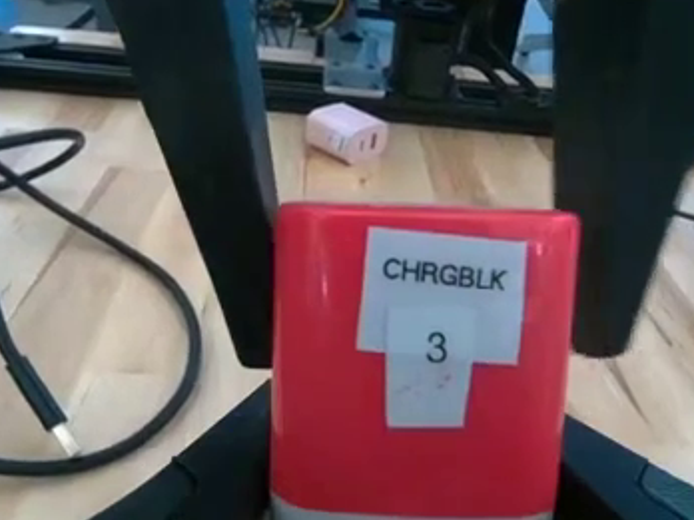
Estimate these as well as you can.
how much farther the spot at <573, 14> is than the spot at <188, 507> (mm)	22
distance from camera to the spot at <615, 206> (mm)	73
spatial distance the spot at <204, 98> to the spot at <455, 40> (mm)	492
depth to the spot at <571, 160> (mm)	82
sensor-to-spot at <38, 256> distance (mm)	338
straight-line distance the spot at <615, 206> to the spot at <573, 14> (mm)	27
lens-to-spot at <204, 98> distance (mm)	71
